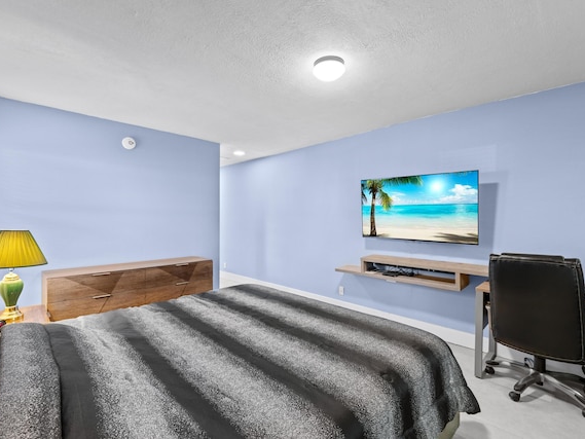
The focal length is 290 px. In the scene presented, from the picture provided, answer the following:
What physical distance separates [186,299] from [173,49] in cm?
183

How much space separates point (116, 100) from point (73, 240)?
1.62m

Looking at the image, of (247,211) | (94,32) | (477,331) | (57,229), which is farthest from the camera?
(247,211)

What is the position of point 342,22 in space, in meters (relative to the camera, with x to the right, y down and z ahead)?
(0.29, -1.15, 1.69)

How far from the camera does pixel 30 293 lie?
290 centimetres

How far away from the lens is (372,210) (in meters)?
3.74

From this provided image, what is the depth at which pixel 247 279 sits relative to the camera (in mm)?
5762

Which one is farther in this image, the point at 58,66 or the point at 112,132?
the point at 112,132

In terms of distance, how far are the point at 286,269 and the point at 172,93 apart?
332cm

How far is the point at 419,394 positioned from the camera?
1335mm

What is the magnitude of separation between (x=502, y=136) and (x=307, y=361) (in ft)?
9.71

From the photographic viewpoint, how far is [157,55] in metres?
2.03

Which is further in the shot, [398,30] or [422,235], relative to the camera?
[422,235]

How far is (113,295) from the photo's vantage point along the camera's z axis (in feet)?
9.93

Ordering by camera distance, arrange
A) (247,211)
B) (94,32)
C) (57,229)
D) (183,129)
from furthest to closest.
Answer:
(247,211)
(183,129)
(57,229)
(94,32)

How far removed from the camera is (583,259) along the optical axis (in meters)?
2.54

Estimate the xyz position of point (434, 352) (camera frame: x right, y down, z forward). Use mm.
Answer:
(760, 712, 1572)

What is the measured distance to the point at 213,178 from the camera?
14.5 ft

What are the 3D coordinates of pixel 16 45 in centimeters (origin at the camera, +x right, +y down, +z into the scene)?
(-188, -118, 191)

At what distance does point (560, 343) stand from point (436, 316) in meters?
1.36

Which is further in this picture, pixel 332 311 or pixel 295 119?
pixel 295 119

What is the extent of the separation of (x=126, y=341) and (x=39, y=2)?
6.18 ft

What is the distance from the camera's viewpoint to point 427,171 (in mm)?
3458
